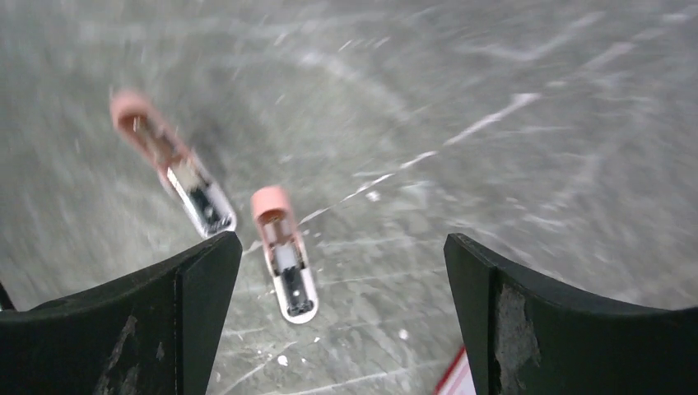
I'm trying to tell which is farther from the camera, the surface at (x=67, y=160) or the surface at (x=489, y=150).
The surface at (x=489, y=150).
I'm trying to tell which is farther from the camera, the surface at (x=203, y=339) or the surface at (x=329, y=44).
The surface at (x=329, y=44).
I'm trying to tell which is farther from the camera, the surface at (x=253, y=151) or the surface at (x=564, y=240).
The surface at (x=564, y=240).
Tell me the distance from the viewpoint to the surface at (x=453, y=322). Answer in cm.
Approximately 29.1 centimeters.
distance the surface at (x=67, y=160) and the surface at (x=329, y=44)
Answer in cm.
Approximately 21.0 centimeters.
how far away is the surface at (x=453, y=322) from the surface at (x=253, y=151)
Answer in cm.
Approximately 21.0 centimeters.
